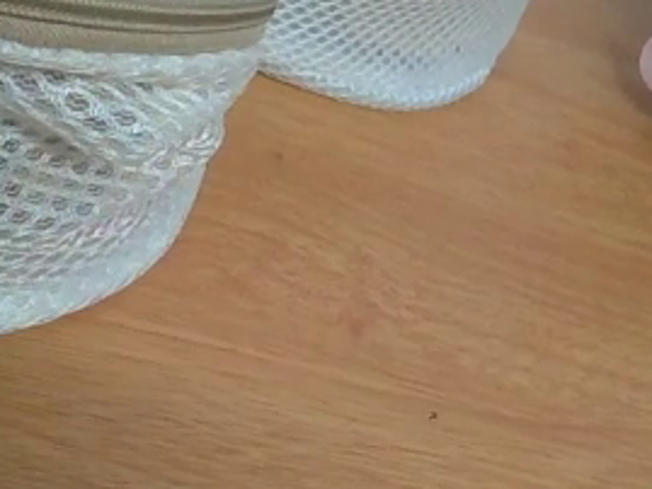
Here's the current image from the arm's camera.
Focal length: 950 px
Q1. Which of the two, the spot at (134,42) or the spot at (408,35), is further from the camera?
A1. It's the spot at (408,35).

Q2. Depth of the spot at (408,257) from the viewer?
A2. That's 290mm.

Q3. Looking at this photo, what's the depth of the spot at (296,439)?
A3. Somewhere near 233mm.

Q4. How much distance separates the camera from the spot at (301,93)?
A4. About 310mm from the camera.

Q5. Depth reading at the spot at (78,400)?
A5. It's 209mm away.

